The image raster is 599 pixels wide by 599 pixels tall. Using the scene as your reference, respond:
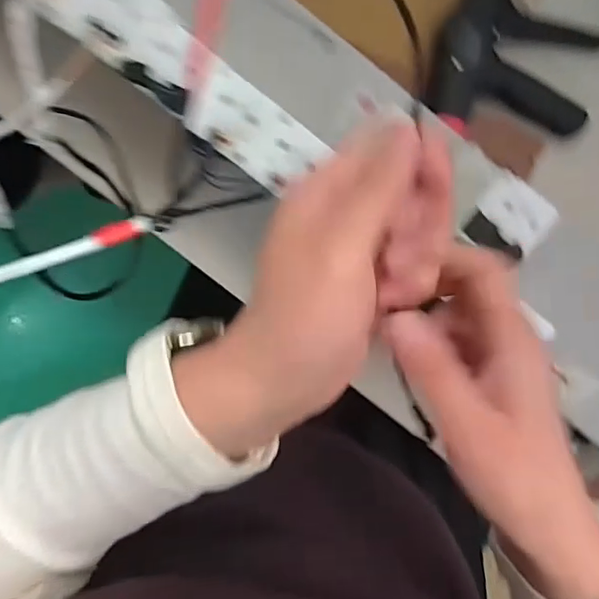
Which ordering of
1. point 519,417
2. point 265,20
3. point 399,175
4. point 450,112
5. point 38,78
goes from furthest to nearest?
point 450,112, point 265,20, point 38,78, point 519,417, point 399,175

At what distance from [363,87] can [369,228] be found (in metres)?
0.197

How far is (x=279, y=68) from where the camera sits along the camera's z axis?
364 millimetres

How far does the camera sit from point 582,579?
0.698ft

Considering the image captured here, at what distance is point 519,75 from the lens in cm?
37.9

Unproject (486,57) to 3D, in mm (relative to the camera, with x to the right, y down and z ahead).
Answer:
(145, -187, 370)

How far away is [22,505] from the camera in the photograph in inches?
8.76

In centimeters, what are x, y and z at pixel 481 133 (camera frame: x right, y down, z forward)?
(14.7, -13.4, 39.1)

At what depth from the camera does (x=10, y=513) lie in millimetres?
224

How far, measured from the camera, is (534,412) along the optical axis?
210mm

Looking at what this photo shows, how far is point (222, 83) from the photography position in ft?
1.015

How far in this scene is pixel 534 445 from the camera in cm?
20.9

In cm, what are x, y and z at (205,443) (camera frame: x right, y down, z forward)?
(-3.4, 5.4, 20.1)

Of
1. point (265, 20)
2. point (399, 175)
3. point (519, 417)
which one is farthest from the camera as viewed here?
point (265, 20)

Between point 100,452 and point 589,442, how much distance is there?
1.167ft

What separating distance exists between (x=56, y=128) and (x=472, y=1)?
313mm

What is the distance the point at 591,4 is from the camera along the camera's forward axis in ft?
1.242

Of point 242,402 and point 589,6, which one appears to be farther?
point 589,6

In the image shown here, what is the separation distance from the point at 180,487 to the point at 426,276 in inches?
5.19

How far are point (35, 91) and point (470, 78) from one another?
0.297m

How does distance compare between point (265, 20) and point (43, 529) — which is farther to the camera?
point (265, 20)

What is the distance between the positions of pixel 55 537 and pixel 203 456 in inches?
2.96
